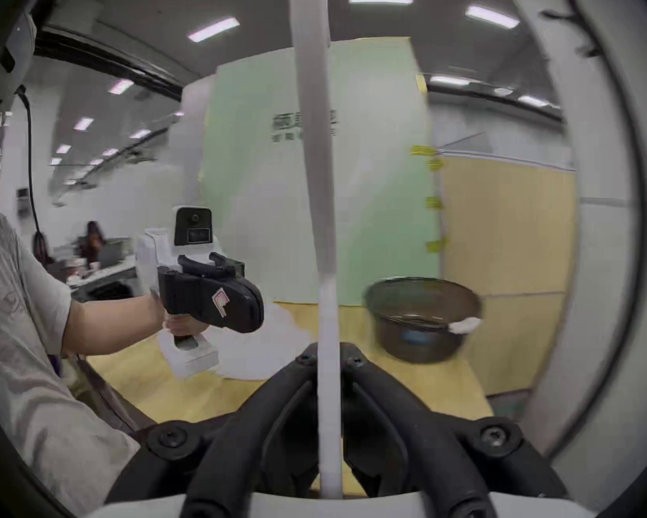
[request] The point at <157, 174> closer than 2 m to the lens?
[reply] yes
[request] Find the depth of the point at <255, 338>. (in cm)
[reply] The point at <255, 338> sits about 70.4 cm away.
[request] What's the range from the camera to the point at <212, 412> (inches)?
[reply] I'd say 15.4 in.
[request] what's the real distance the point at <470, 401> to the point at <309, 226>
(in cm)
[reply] Best guess: 84.0 cm.
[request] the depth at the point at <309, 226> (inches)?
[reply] Roughly 37.2 in from the viewpoint.
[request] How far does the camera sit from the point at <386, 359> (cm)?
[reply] 58.2 cm.
